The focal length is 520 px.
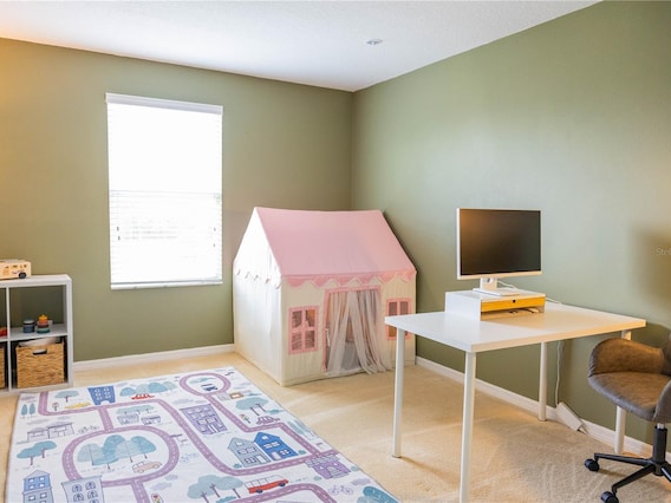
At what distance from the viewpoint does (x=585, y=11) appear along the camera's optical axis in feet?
10.4

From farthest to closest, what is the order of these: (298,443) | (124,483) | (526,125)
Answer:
(526,125) > (298,443) > (124,483)

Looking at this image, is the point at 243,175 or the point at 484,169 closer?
the point at 484,169

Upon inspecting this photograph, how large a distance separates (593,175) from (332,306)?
6.55 ft

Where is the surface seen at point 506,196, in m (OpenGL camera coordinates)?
(1.20, 0.39, -3.69)

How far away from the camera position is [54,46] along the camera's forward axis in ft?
12.9

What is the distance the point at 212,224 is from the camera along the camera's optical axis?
4.63 metres

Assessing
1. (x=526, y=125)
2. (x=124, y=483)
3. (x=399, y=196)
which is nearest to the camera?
(x=124, y=483)

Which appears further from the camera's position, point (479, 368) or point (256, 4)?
point (479, 368)

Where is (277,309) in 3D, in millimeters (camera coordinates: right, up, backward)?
(-435, -434, -3858)

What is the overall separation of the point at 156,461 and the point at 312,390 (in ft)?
4.47

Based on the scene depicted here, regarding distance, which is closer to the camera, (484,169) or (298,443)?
(298,443)

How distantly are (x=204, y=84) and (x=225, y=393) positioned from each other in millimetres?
2646

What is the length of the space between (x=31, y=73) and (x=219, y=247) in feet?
6.47

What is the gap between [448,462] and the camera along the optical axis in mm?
2759

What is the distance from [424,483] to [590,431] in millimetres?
1260

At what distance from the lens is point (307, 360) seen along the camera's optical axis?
3.95 meters

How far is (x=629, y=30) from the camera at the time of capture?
116 inches

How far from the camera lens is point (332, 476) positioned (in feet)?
8.36

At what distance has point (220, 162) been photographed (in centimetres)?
464

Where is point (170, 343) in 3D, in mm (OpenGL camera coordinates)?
(-1439, -799, -4506)

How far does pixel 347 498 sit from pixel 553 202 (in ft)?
7.25

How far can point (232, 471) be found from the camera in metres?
2.58
